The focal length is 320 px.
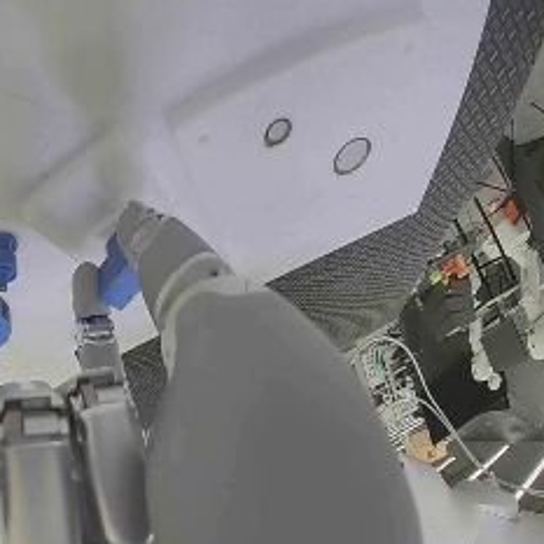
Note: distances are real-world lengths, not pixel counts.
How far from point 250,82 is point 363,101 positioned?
58 millimetres

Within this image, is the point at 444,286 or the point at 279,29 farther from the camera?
the point at 444,286

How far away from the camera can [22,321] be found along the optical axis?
6.37 inches

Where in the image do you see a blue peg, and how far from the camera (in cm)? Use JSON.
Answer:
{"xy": [3, 255], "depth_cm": 10.7}

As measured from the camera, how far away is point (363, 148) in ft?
0.564

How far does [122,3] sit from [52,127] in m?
0.045

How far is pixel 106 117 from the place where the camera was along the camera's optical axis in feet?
0.342

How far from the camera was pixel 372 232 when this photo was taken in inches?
11.15

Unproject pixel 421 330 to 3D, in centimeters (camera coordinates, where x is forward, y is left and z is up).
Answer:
(191.5, -94.4, -25.1)

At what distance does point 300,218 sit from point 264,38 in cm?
10.3

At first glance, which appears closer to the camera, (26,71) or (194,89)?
(26,71)

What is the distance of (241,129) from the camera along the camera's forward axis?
0.130m

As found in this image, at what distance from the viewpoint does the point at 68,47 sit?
0.261 ft

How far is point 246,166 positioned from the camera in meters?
0.148

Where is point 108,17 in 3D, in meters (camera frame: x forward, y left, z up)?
(0.080, 0.044, 0.067)

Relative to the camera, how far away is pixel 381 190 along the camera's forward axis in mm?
219

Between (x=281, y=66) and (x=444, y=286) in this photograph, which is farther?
(x=444, y=286)
